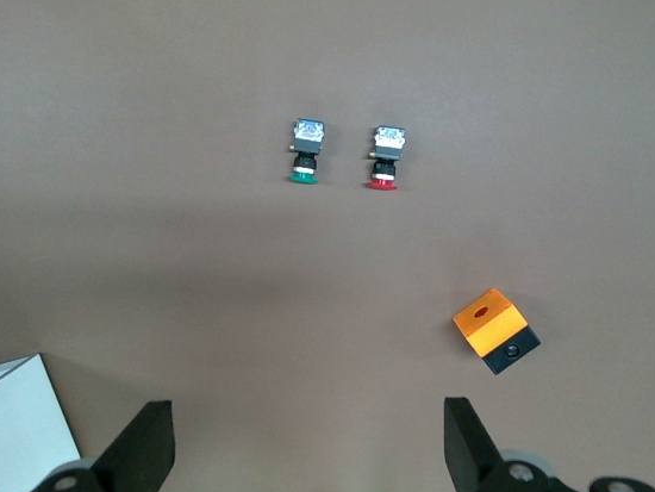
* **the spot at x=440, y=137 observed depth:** 592 millimetres
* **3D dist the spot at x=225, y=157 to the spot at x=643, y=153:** 548 millimetres
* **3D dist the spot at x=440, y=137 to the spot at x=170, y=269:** 404 millimetres
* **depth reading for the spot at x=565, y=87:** 573 millimetres
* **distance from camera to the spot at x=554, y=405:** 664 millimetres
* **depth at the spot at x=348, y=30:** 568 millimetres
